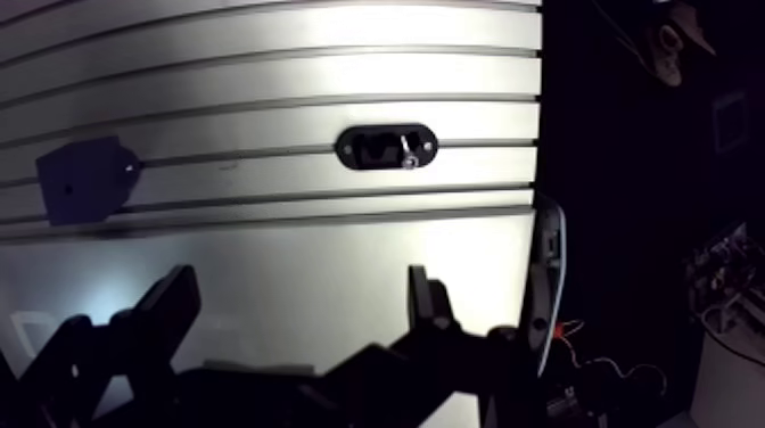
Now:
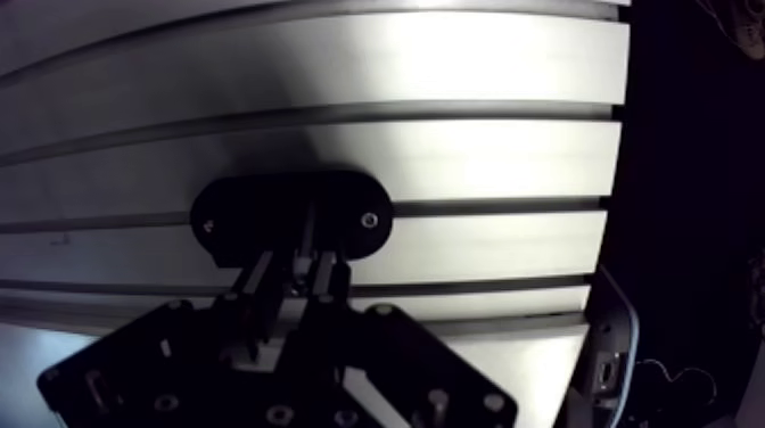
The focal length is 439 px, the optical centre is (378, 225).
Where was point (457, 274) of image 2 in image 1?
[465, 179]
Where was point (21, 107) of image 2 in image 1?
[222, 79]
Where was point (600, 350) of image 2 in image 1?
[544, 228]
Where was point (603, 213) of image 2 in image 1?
[534, 148]
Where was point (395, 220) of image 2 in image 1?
[436, 149]
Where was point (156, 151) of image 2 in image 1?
[317, 110]
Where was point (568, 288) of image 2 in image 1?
[521, 190]
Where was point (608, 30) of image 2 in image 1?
[530, 61]
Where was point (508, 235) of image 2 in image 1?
[489, 158]
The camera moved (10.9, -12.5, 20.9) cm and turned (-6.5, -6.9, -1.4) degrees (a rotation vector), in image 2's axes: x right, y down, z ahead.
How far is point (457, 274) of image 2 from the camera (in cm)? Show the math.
In image 1: (465, 179)
Lens distortion: small
With the camera's turn undone = (465, 179) rotated by (6.5, 6.9, 1.4) degrees = (526, 128)
Disparity in y = 128 − 274 = -146 px
Pixels from centre = 128 − 225 = -97 px
Depth = (focal length × move down − pixels from centre × move ahead) ÷ disparity = (439 × (-12.5) − (-97) × 20.9) ÷ (-146) = (-5487.5 − (-2027.3)) ÷ (-146) = -3460.2 ÷ (-146) = 23.7 cm
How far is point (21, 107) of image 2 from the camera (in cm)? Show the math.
In image 1: (222, 79)
Lens distortion: too large to triangulate
Depth by eye ≈ 18.7 cm
